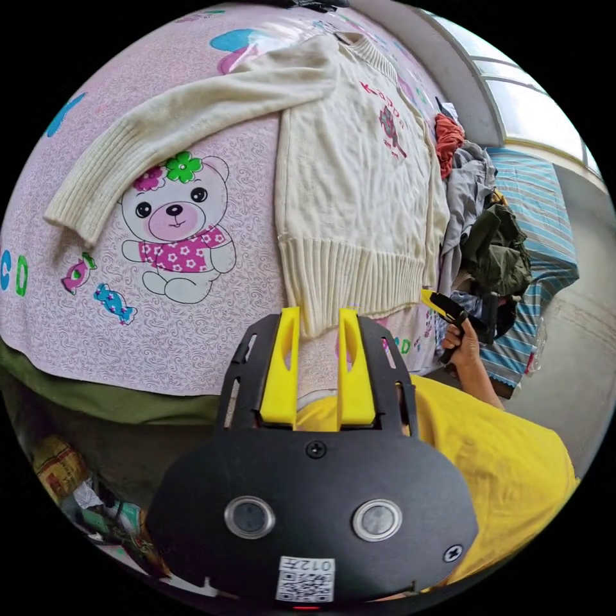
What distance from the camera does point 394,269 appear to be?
0.360 m

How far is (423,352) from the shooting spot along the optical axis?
69.8 centimetres

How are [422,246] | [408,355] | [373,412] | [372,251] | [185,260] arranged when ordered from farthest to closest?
[408,355] → [422,246] → [372,251] → [185,260] → [373,412]

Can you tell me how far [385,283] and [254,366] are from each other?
0.336 meters

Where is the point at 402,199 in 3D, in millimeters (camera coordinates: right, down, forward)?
(209, -260, 334)

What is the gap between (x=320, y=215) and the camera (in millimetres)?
223

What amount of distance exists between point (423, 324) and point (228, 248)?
68.8 cm

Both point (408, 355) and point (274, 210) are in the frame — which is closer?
point (274, 210)

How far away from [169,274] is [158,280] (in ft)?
0.044

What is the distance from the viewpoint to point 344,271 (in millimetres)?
268

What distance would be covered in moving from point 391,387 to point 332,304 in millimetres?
206

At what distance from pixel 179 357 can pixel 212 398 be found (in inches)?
2.90

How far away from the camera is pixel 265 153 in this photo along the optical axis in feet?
0.546

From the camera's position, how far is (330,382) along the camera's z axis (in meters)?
0.329

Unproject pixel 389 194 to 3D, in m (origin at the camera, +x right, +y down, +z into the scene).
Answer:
(0.164, -0.247, 0.305)

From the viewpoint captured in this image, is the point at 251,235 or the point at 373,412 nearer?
the point at 373,412

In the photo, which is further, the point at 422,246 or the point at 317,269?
the point at 422,246

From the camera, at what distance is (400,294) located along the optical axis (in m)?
0.402

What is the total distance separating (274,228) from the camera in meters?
0.204

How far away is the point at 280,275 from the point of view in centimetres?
22.2

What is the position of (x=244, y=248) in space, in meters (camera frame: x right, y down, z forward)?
(-0.076, -0.074, 0.191)

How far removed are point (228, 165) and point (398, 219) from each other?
0.344 m

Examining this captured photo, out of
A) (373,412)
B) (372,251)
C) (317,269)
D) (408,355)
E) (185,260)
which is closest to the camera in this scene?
(373,412)
